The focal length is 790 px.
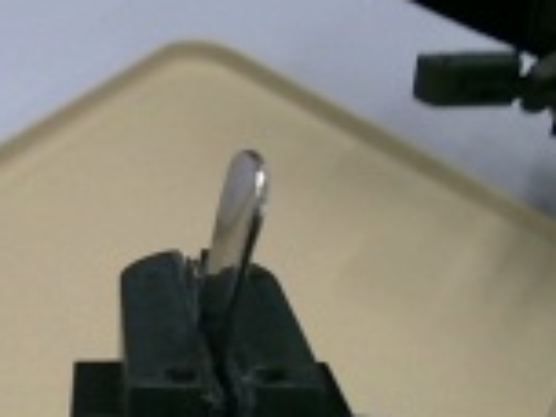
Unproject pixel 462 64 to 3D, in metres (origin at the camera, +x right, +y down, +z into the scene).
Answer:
(0.072, -0.058, 0.350)

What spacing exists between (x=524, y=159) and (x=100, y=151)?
0.25 meters

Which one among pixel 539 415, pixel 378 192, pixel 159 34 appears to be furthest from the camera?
pixel 159 34

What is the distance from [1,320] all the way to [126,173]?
0.11 m

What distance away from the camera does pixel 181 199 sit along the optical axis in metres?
0.37

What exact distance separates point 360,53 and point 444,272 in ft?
0.64

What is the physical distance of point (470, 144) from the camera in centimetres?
48.7

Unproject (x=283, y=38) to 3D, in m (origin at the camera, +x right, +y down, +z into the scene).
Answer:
(0.001, -0.106, 0.520)

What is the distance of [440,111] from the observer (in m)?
0.51

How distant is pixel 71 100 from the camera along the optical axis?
382 millimetres

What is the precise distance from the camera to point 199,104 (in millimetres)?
435

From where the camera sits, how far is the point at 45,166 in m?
0.36

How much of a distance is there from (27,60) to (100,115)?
0.06m

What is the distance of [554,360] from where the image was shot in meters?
0.37

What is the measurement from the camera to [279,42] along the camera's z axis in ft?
1.69

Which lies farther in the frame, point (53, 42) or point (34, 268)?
point (53, 42)

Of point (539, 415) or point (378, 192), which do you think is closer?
point (539, 415)

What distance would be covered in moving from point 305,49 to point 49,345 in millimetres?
293

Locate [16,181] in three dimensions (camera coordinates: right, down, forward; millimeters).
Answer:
(-117, -13, 344)

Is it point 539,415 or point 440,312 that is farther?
point 440,312

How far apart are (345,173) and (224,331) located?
1.126ft

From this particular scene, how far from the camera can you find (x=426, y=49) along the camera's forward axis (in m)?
0.57

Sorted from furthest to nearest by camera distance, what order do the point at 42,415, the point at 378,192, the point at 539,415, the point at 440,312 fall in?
the point at 378,192, the point at 440,312, the point at 539,415, the point at 42,415
